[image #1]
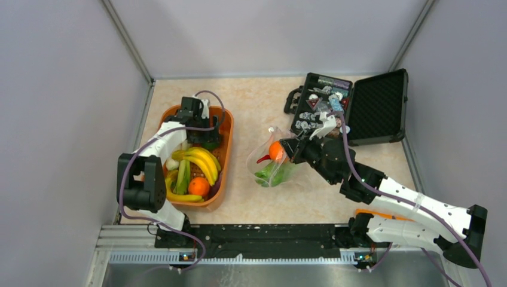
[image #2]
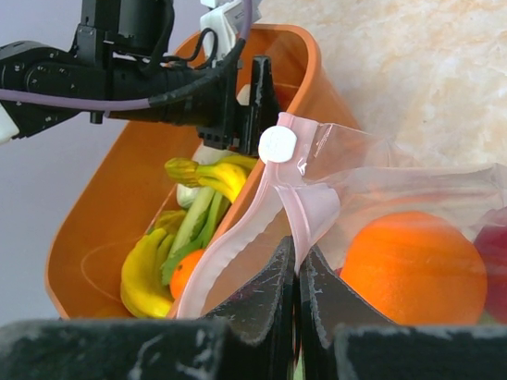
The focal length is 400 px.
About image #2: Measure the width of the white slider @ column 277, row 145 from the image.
About 0.6 inches

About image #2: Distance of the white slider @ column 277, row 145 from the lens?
About 6.2 inches

